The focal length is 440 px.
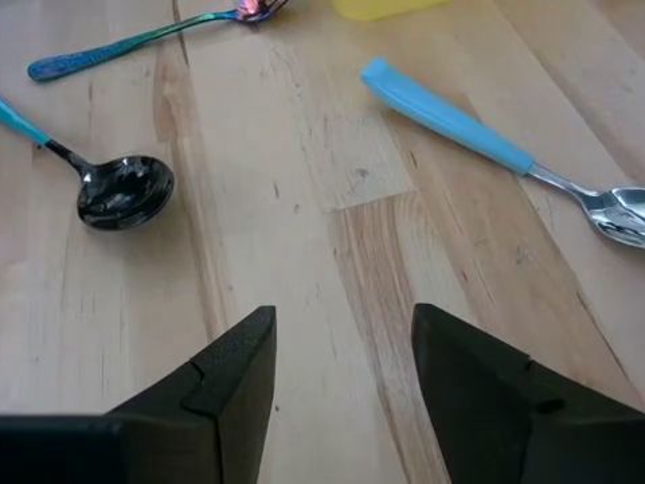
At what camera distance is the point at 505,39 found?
0.771 feet

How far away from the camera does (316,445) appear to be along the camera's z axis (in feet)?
0.484

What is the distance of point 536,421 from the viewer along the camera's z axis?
0.058 m

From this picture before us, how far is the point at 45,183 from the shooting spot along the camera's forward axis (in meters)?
0.207

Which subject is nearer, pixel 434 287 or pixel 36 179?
pixel 434 287

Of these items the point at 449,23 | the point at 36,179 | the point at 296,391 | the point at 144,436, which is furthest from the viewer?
the point at 449,23

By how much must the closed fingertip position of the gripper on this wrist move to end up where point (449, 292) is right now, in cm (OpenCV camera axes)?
(4.3, -0.1, 6.1)

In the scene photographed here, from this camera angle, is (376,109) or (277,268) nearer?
(277,268)

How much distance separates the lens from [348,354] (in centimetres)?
16.2

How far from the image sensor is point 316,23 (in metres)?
0.250

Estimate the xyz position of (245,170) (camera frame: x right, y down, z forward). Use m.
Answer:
(-0.036, -0.034, 0.204)

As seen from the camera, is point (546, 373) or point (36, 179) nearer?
point (546, 373)

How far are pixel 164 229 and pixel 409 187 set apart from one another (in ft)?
0.360

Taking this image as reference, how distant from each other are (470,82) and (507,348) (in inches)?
7.00

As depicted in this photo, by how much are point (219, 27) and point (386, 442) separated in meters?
0.236

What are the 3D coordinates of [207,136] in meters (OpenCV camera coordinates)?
(-0.057, -0.052, 0.215)

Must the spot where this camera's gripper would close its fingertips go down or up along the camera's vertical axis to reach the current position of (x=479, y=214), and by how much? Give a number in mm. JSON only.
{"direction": "up", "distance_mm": 32}

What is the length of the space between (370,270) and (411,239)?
22 mm

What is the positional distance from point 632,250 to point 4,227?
0.890ft

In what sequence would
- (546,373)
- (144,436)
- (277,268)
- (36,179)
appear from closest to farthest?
(144,436)
(546,373)
(277,268)
(36,179)

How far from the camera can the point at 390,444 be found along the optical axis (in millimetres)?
147

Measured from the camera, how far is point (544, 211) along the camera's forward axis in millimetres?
185

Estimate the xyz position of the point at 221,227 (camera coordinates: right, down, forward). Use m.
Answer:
(-0.045, -0.006, 0.190)

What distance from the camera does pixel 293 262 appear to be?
0.591ft

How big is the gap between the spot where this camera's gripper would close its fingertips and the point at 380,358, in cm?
5.8

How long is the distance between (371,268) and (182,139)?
0.115 meters

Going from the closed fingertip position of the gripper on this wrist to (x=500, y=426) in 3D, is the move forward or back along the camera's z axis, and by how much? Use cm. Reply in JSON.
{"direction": "back", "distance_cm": 4.3}
